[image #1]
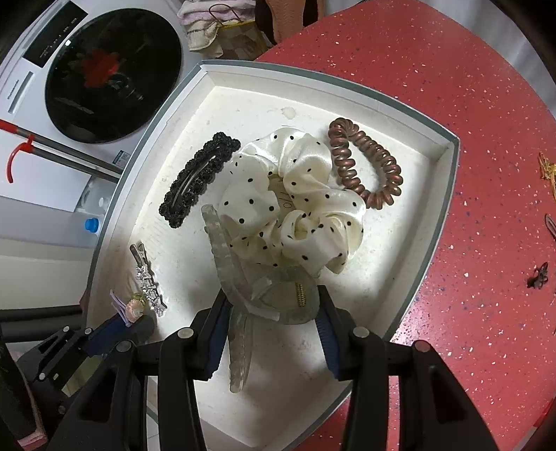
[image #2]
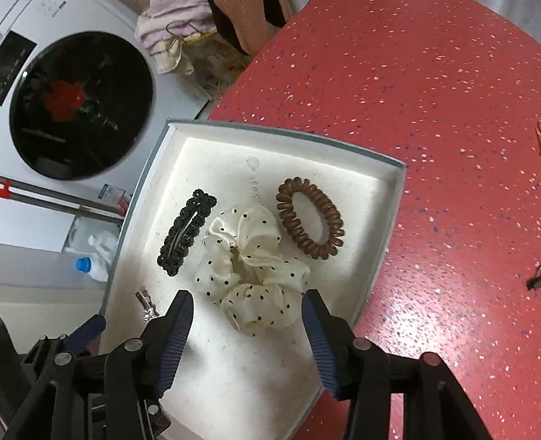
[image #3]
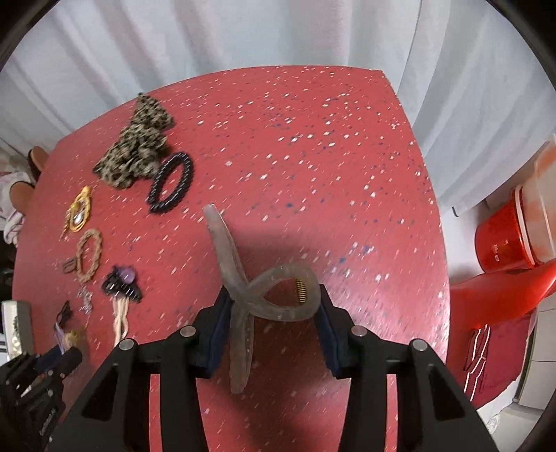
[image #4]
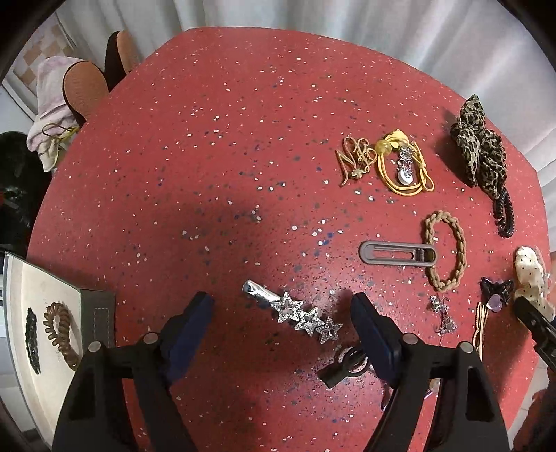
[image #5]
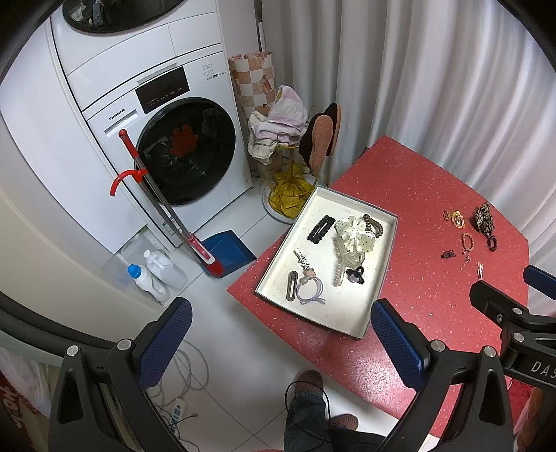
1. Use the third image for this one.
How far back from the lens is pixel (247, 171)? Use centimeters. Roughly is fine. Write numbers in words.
Eighteen centimetres.
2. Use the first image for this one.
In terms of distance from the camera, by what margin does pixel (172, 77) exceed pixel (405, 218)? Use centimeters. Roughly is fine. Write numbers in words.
Forty-six centimetres.
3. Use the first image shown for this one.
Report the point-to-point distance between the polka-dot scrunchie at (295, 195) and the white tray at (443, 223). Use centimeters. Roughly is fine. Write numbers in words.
Eight centimetres.
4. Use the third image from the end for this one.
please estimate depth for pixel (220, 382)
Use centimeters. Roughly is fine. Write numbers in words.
Thirteen centimetres.
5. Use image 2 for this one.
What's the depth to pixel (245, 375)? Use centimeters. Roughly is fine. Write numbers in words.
Eighteen centimetres.
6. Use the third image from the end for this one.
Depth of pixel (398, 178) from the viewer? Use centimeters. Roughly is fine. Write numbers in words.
Seventeen centimetres.
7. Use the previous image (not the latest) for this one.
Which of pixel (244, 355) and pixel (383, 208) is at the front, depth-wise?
Pixel (244, 355).
